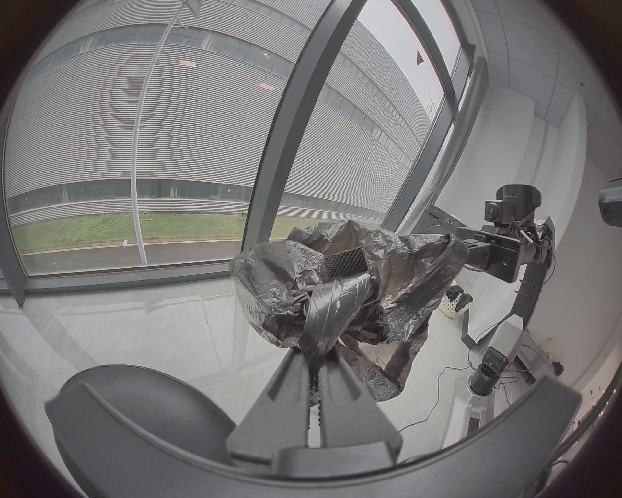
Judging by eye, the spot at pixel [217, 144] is 50.2 cm from the camera.
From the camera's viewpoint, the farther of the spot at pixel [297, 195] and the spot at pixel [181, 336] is the spot at pixel [297, 195].
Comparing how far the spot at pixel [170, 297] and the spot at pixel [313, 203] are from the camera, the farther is the spot at pixel [313, 203].
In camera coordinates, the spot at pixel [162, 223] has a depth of 54.2 cm.
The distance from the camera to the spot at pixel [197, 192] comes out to 56.4 cm.
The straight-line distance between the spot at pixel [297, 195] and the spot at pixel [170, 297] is 79.3 cm.
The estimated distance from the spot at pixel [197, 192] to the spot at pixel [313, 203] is 59.7 cm.
